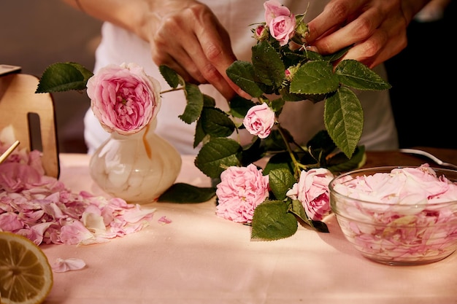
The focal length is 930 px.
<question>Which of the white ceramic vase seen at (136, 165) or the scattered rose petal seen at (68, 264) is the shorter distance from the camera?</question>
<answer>the scattered rose petal</answer>
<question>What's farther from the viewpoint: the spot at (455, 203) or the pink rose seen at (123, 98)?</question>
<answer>the pink rose seen at (123, 98)</answer>
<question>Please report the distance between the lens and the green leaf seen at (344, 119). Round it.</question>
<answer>approx. 0.86 meters</answer>
